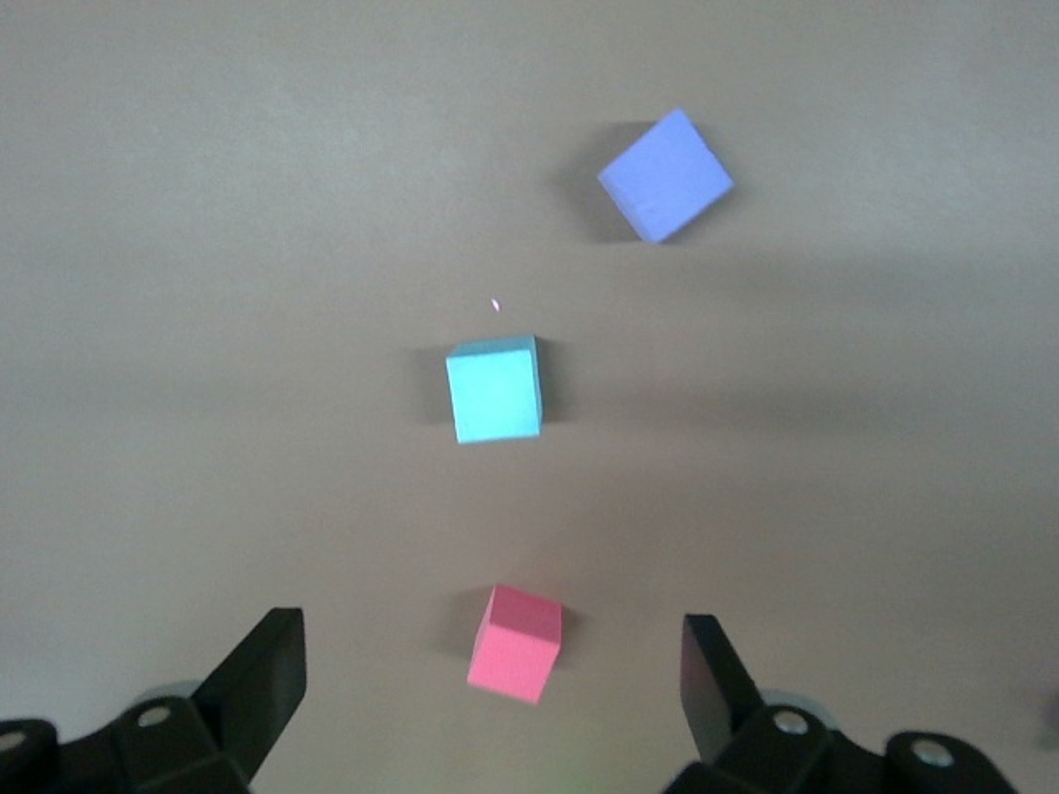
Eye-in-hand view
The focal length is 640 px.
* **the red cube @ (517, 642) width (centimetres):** 6.6
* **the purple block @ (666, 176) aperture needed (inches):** 2.6
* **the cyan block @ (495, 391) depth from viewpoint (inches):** 17.7
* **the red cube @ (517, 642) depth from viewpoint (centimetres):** 51.0
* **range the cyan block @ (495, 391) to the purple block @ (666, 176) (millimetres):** 180
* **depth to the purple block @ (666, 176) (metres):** 0.405
